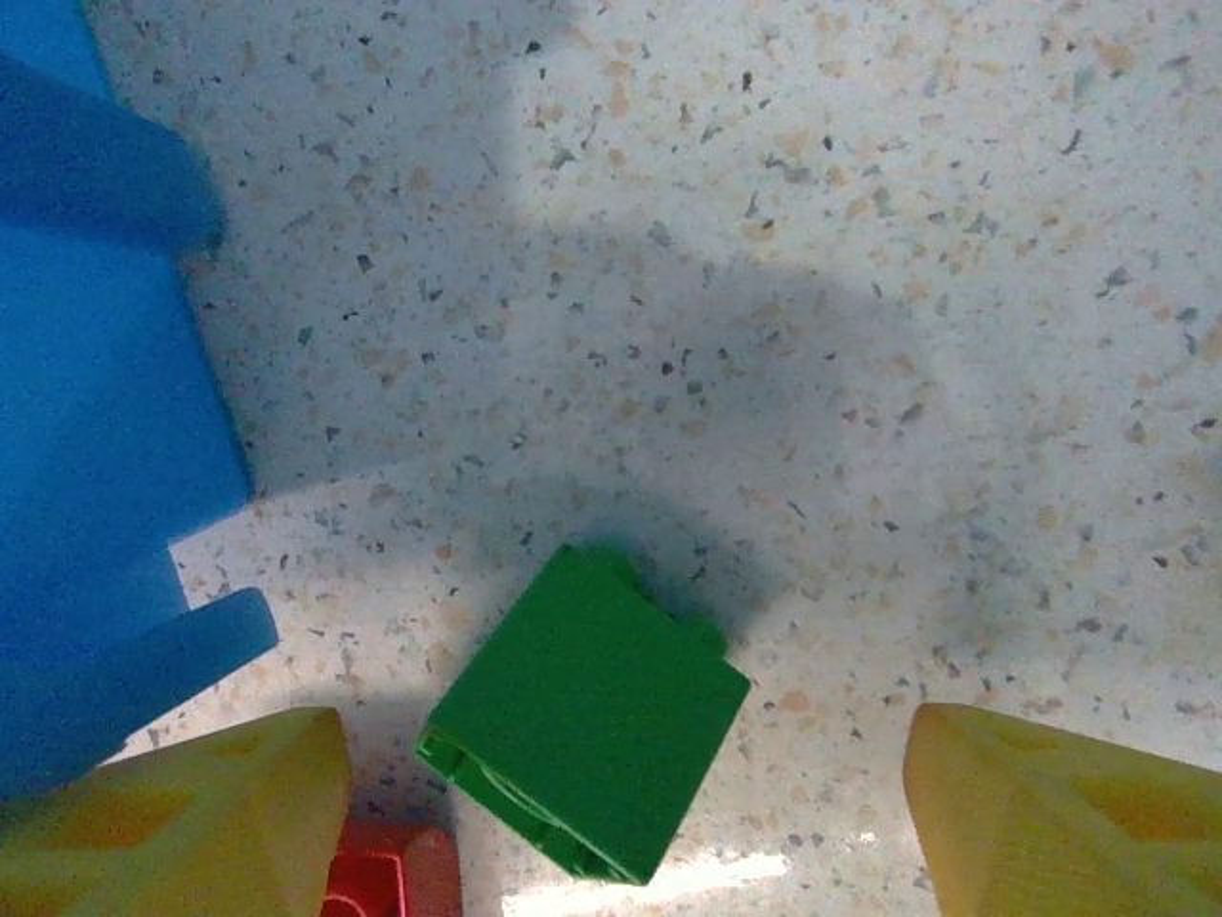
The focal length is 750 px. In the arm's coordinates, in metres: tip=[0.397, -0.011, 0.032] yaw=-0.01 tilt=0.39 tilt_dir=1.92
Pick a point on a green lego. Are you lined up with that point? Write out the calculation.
Green lego: at (583, 726)
Going straight down, the gripper lands at: (624, 743)
Error right in the picture: about -0.005 m
Error up in the picture: about 0.003 m
Picture right, in the arm's axes = (cos(yaw), sin(yaw)) = (cos(-0.01), sin(-0.01)) = (1.000, -0.010)
Picture up, in the arm's axes = (-sin(yaw), cos(yaw)) = (0.010, 1.000)
Move = error right * picture right + error up * picture up = -0.005 * (1.000, -0.010) + 0.003 * (0.010, 1.000) = (-0.005, 0.003) m
New position = tip + move = (0.397, -0.011) + (-0.005, 0.003) = (0.392, -0.008) m
Distance to move = sqrt((-0.005)^2 + 0.003^2) = 0.006 m
Lined up (within 0.02 m)? 0.006 < 0.02, so yes
